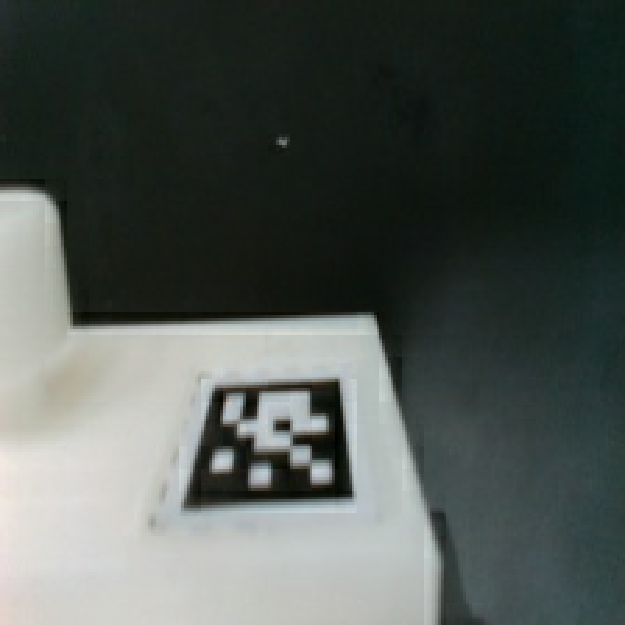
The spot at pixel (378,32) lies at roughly 89 mm from the camera.
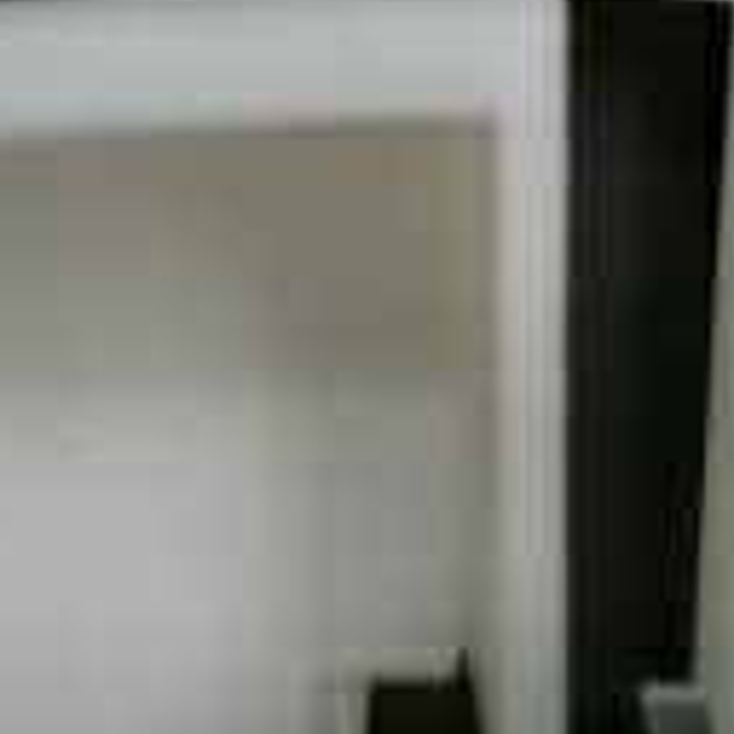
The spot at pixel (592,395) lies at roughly 182 mm from the camera.
